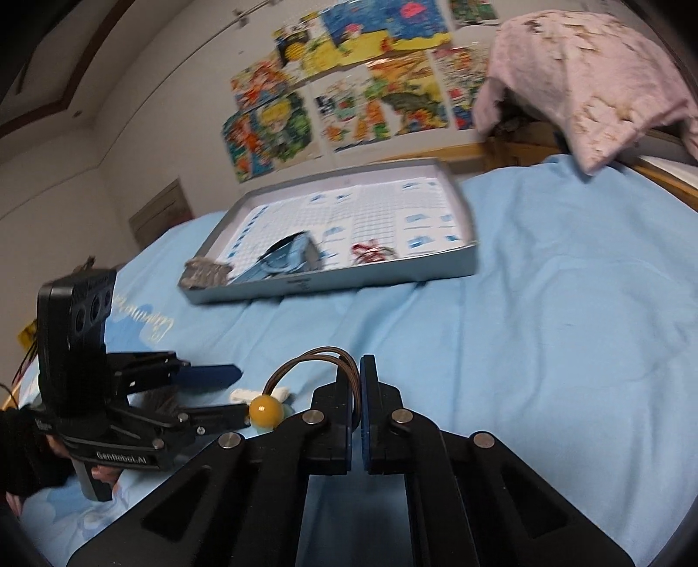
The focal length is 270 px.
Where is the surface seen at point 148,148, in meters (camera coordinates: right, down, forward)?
(-1.393, -1.003, 1.238)

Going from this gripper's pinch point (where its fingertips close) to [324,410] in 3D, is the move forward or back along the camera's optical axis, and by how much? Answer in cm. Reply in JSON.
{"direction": "back", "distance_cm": 4.2}

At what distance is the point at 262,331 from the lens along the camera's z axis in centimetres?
23.7

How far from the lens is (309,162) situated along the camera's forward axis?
1.118m

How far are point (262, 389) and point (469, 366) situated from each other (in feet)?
0.434

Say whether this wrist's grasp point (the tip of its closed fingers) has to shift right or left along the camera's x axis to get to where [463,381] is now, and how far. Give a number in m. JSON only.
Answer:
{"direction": "right", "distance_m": 0.053}

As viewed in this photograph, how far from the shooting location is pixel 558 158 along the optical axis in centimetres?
26.8

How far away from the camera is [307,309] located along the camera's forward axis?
0.797 feet

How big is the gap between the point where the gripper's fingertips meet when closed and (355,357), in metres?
0.035

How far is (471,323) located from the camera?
14.9 cm

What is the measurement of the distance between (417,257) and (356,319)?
0.070 meters

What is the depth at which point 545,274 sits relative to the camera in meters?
0.144

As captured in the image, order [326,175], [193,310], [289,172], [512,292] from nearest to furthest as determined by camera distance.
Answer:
1. [512,292]
2. [193,310]
3. [326,175]
4. [289,172]

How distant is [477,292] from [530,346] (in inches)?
3.15

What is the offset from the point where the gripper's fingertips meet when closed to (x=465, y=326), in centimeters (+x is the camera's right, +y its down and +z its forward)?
(6.8, -1.7, 2.2)

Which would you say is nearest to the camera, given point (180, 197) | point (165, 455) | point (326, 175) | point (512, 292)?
point (165, 455)

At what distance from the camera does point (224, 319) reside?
0.268 metres

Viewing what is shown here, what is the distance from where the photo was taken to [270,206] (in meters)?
0.449

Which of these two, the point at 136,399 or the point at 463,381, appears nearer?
the point at 463,381

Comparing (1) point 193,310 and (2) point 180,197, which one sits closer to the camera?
(1) point 193,310

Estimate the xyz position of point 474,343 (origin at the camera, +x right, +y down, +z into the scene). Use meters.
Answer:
(0.065, 0.026, 0.131)

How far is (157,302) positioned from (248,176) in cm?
112.8

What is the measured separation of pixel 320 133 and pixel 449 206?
0.968m

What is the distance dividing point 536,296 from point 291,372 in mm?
167

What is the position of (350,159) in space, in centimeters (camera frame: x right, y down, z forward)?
(-0.5, -59.0, 106.9)

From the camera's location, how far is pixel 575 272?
126 mm

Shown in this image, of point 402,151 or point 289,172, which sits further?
point 289,172
